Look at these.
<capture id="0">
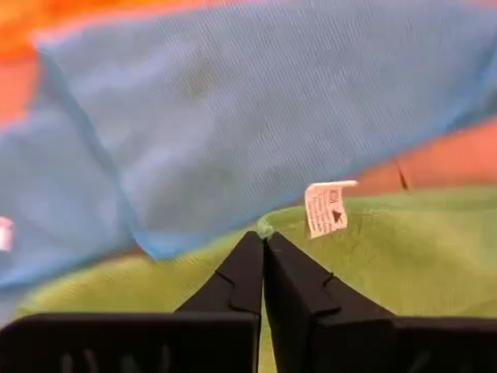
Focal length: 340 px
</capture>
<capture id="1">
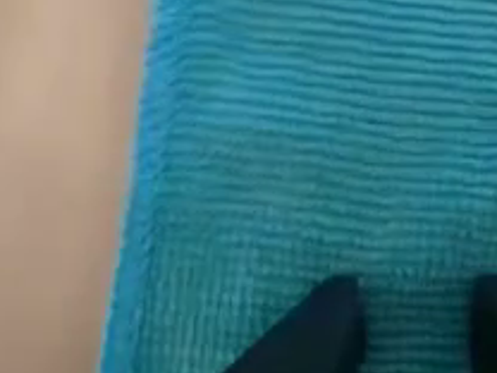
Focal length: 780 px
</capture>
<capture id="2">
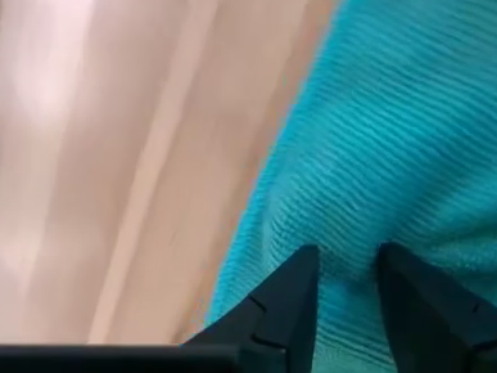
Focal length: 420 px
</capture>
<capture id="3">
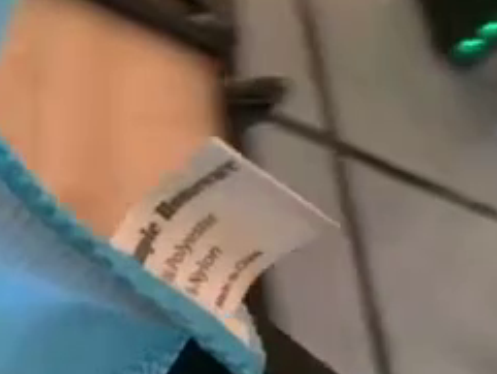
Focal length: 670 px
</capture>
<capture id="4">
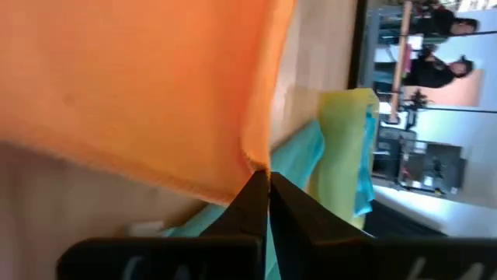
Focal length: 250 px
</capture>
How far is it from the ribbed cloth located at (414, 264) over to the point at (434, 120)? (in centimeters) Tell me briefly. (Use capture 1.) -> 1.9 centimeters or so.
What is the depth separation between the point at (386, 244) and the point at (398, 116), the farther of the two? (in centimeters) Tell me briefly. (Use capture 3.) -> Around 49.9 centimeters, I think.
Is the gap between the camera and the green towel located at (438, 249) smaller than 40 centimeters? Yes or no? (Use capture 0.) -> Yes
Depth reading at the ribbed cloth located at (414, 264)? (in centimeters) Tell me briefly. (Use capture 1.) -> 10.2 centimeters, roughly.
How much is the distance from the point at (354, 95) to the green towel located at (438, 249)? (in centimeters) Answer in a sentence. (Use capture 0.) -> They're about 10.0 centimeters apart.
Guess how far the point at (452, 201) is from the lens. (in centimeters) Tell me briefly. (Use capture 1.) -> Approximately 10.1 centimeters.
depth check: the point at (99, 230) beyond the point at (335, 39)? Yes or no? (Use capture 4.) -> No
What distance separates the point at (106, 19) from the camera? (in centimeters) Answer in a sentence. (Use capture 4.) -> It's about 11.3 centimeters away.
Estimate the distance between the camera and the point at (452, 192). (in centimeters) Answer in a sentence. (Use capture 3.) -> The point at (452, 192) sits about 267.7 centimeters away.
